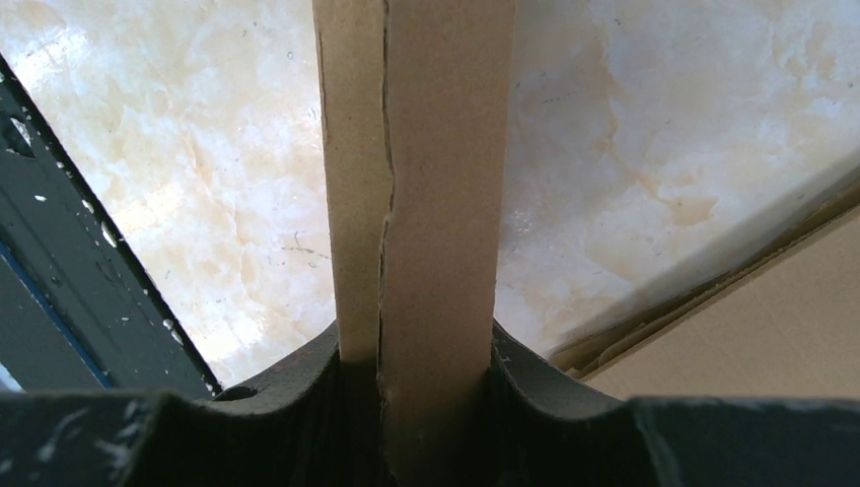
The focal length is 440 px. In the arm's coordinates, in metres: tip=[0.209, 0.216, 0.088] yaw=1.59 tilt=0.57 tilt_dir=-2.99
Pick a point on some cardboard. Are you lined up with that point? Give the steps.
Cardboard: at (766, 340)
Where the gripper would land: (418, 306)
Offset right in the picture ≈ 0.146 m
Offset up in the picture ≈ -0.029 m
Picture right, in the arm's axes = (cos(yaw), sin(yaw)) = (cos(1.59), sin(1.59)) = (-0.019, 1.000)
Picture up, in the arm's axes = (-sin(yaw), cos(yaw)) = (-1.000, -0.019)
Move = offset right × picture right + offset up × picture up = 0.146 × (-0.019, 1.000) + (-0.029) × (-1.000, -0.019) = (0.026, 0.147) m
Target = tip + move = (0.209, 0.216) + (0.026, 0.147) = (0.235, 0.363) m
Distance to move = √(0.026² + 0.147²) = 0.149 m
Lined up (within 0.02 m)? 0.149 ≥ 0.02, so no
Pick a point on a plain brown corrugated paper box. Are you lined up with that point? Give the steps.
Plain brown corrugated paper box: at (413, 55)
Where the gripper would land: (418, 306)
Offset right in the picture ≈ 0.005 m
Offset up in the picture ≈ 0.071 m
Picture right, in the arm's axes = (cos(yaw), sin(yaw)) = (cos(1.59), sin(1.59)) = (-0.019, 1.000)
Picture up, in the arm's axes = (-sin(yaw), cos(yaw)) = (-1.000, -0.019)
Move = offset right × picture right + offset up × picture up = 0.005 × (-0.019, 1.000) + 0.071 × (-1.000, -0.019) = (-0.071, 0.004) m
Target = tip + move = (0.209, 0.216) + (-0.071, 0.004) = (0.138, 0.220) m
Distance to move = √((-0.071)² + 0.004²) = 0.071 m
Lined up (within 0.02 m)? 0.071 ≥ 0.02, so no
